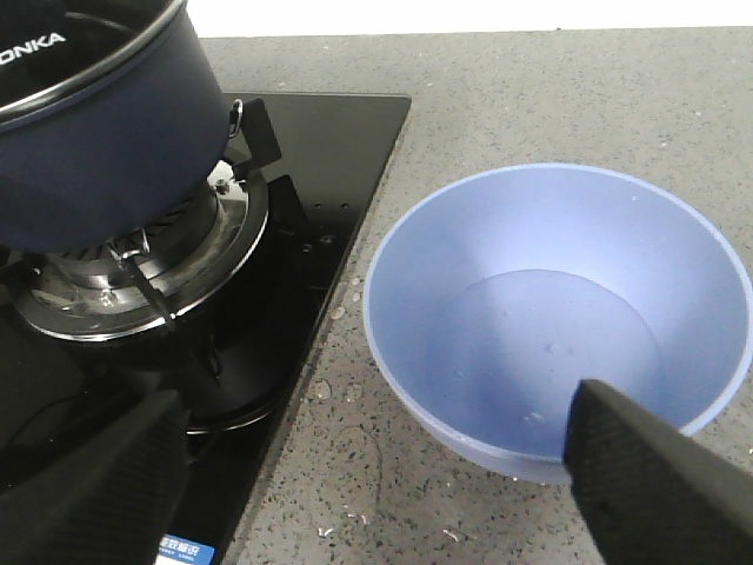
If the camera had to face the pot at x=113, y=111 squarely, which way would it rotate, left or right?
left
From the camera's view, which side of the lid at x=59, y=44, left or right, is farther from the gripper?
left
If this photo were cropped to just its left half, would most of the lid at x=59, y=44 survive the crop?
yes
